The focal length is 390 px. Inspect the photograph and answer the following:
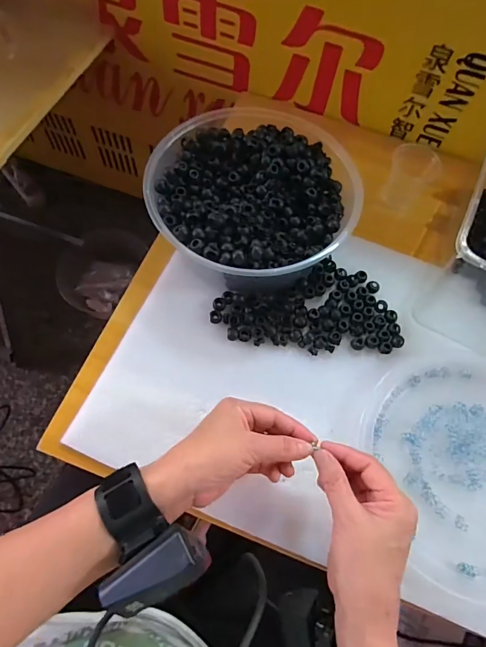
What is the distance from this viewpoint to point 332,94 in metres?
0.630

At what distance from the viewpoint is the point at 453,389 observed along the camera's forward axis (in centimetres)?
45.9

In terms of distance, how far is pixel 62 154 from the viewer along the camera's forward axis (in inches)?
47.62

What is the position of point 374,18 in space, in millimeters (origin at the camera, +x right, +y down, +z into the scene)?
(266, -620, 790)

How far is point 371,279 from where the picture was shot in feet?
1.681

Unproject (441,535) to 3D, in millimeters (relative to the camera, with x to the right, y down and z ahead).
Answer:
(202, 216, 397)

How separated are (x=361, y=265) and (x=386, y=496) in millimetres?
297

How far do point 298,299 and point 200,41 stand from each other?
478 millimetres

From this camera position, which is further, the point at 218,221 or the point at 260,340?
the point at 260,340

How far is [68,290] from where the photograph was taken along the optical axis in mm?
1068

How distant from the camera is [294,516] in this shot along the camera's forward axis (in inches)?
15.85

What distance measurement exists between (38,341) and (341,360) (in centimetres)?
91.4

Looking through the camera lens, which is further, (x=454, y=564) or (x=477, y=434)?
(x=477, y=434)

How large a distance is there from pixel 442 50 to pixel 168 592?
69.3 cm

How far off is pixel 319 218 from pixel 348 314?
0.126 m

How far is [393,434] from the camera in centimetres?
43.6

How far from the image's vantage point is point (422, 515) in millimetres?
404

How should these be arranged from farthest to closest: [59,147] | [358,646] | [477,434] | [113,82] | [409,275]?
1. [59,147]
2. [113,82]
3. [409,275]
4. [477,434]
5. [358,646]

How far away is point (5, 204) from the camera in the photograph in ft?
4.470

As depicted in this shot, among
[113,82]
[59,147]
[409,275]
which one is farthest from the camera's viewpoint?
[59,147]

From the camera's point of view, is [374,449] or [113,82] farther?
[113,82]

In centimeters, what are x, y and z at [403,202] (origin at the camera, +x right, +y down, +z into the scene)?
(24.2, -18.4, 58.9)
